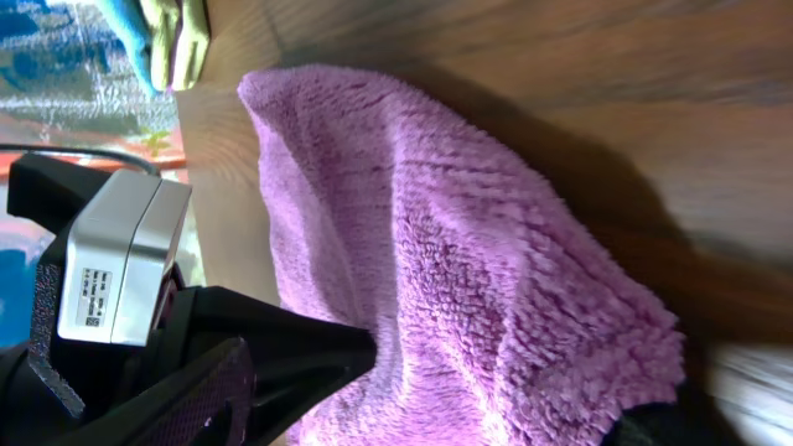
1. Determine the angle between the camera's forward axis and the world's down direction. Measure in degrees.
59 degrees
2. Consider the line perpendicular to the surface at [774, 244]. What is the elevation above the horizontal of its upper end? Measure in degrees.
90 degrees
